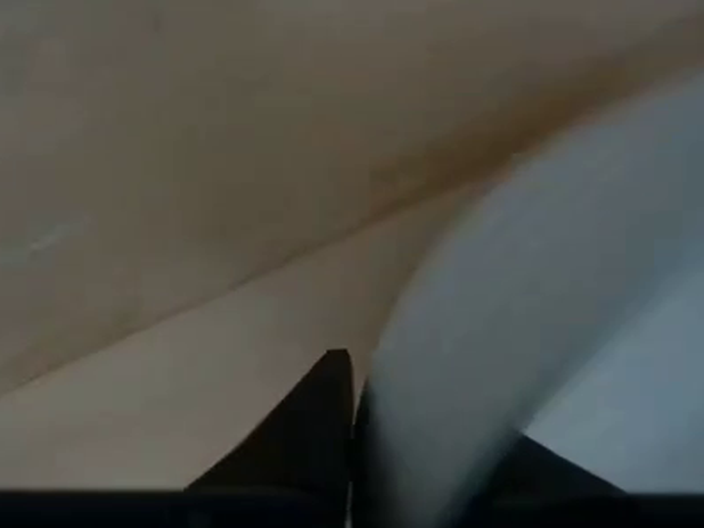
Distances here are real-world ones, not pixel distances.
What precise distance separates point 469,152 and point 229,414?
8.7 cm

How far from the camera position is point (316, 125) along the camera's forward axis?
119 millimetres

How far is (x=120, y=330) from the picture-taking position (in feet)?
0.416

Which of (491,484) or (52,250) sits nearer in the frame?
(491,484)

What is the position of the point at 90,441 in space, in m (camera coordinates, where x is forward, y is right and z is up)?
(0.138, -0.065, -0.044)

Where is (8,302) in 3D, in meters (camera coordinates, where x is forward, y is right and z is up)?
(0.116, -0.072, -0.008)

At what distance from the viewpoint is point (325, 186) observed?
0.125 meters

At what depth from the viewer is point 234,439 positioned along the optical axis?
15.1cm

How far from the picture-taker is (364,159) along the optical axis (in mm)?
125

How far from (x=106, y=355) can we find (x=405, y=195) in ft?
0.255

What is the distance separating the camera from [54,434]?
0.134m

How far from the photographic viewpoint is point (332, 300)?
139 mm

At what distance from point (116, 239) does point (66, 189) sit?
1.4cm

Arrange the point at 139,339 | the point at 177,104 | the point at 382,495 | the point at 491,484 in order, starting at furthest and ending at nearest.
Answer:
the point at 139,339
the point at 177,104
the point at 382,495
the point at 491,484

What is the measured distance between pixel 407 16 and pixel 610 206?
0.191ft

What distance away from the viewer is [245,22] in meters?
0.106

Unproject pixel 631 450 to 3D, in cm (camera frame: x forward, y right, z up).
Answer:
(14.1, 6.7, -4.5)

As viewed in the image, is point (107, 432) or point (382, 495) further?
point (107, 432)

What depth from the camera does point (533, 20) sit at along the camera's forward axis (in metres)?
0.122

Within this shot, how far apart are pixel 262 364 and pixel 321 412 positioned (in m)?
0.068

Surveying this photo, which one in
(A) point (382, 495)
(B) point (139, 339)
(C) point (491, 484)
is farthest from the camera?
(B) point (139, 339)

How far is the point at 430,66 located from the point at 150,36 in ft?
0.180
